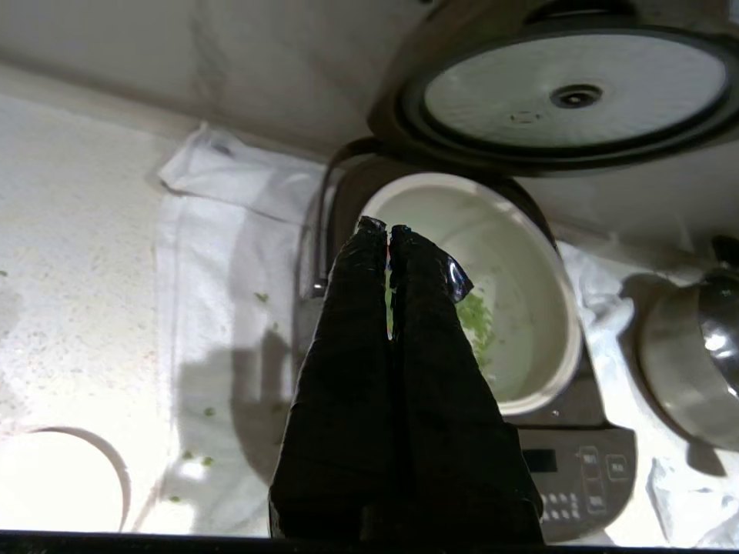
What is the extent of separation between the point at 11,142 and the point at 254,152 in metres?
0.262

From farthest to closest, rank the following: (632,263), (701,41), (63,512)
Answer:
(632,263) > (63,512) > (701,41)

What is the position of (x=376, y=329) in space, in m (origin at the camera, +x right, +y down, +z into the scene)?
(0.001, 0.011, 0.104)

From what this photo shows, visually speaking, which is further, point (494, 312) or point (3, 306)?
point (494, 312)

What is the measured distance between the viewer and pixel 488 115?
431mm

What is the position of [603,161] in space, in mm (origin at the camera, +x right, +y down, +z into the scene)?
(216, -108, 484)

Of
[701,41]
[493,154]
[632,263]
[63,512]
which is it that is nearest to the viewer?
[701,41]

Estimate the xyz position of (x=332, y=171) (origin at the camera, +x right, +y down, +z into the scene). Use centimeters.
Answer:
(-3.6, -10.0, 48.2)

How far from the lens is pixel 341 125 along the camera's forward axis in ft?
2.038

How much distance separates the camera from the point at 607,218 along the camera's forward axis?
801 millimetres

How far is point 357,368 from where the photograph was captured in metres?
0.094

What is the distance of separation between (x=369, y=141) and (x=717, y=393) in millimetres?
552

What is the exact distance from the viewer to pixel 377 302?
11.2cm

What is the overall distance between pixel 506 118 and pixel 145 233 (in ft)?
1.255

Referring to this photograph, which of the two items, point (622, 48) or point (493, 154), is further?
point (493, 154)

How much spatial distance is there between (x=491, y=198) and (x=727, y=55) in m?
0.249

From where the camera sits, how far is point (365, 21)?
1.671 ft

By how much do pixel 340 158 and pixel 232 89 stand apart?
7.13 inches

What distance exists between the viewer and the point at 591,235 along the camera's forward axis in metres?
0.834

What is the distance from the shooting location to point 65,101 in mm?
552

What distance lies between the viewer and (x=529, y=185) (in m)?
0.726

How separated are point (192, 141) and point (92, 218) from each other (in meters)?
0.137

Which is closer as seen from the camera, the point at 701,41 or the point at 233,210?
the point at 701,41
